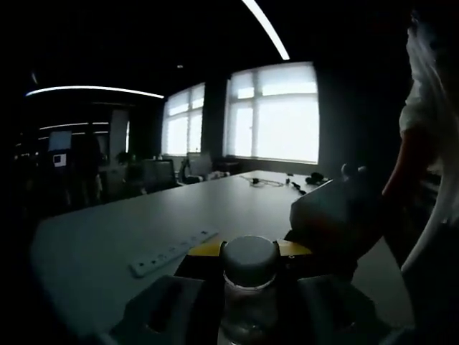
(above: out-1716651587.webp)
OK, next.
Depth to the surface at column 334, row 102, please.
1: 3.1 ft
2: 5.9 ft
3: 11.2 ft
2: 5.9 ft
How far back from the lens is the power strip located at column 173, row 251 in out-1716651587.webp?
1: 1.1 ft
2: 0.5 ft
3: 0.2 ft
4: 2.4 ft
1: 1.1 ft
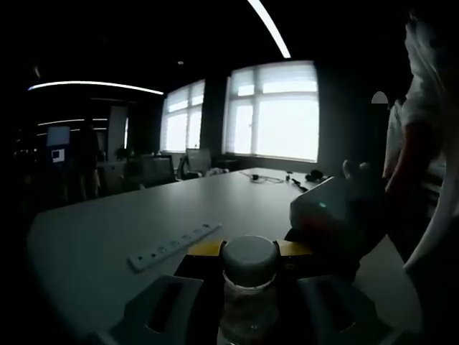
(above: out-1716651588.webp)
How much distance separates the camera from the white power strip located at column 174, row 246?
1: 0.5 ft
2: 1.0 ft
2: 1.0 ft
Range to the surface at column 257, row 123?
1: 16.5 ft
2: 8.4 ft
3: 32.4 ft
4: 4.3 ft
2: 8.4 ft
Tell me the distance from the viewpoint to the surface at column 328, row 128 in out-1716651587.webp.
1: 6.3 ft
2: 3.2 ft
1: 6.3 ft
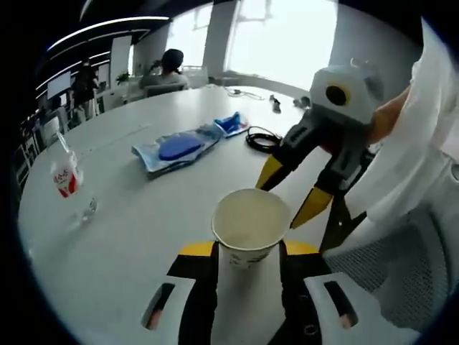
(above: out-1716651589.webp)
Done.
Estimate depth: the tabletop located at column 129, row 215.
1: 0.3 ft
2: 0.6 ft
2: 0.6 ft
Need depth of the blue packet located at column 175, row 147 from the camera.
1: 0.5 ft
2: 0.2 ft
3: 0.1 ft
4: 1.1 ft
4: 1.1 ft
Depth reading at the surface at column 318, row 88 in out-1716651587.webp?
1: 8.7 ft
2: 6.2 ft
2: 6.2 ft
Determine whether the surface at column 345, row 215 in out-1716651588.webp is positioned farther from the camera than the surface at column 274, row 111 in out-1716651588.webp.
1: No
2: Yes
1: No
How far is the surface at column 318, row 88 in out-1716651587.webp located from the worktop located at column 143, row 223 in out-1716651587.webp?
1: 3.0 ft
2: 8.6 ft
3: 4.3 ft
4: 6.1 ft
2: 8.6 ft
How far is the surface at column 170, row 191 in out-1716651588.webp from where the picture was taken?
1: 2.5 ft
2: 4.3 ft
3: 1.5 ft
1: 2.5 ft
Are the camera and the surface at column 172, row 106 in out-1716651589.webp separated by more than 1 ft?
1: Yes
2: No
1: Yes
